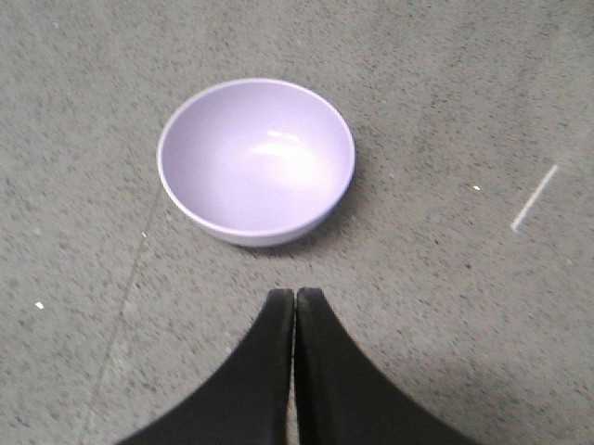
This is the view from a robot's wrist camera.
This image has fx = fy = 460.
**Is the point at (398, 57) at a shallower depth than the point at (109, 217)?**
No

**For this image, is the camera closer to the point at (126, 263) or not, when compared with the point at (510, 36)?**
Yes

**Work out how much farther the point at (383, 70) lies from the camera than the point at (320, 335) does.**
359 mm

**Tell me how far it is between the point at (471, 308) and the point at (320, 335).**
260 mm

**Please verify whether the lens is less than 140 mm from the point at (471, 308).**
No

